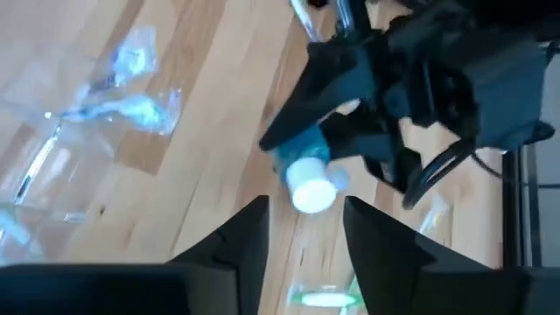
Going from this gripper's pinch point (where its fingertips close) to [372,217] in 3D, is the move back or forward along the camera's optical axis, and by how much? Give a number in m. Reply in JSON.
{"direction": "back", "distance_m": 0.025}

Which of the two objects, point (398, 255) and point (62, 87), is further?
point (62, 87)

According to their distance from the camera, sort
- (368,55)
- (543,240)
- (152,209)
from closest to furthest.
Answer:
(368,55), (152,209), (543,240)

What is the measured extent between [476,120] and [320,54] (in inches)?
3.77

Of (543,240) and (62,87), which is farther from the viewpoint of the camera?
(543,240)

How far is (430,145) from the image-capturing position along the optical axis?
42.4 cm

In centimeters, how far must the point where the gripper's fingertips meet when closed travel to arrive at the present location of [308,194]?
3.5

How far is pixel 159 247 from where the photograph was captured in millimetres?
282

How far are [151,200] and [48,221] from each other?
88 mm

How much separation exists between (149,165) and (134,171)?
0.015m

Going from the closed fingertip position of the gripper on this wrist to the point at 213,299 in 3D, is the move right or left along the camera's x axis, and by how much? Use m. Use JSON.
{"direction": "left", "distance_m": 0.021}

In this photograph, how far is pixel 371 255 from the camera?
80 mm

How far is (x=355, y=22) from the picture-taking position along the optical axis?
165 millimetres

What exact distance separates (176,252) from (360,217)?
0.249 metres

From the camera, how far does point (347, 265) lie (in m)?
0.338

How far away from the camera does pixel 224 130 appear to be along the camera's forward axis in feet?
1.089

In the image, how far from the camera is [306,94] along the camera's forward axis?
173 mm

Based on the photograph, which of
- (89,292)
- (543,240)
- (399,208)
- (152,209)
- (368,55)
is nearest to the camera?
(89,292)

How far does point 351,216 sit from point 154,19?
352mm

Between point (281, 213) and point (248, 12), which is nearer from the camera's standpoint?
point (281, 213)

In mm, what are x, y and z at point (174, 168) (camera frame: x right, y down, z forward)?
(-113, 11, 304)

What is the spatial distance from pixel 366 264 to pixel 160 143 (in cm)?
27.5

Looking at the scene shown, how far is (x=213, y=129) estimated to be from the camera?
0.328 meters

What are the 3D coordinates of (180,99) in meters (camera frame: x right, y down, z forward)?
(-0.114, -0.068, 0.325)

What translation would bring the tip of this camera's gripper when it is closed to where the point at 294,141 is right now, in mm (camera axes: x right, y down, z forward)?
(-2, -29, 60)

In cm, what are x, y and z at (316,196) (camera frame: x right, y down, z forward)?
(1.8, 1.9, 14.4)

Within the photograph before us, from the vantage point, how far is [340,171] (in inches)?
14.42
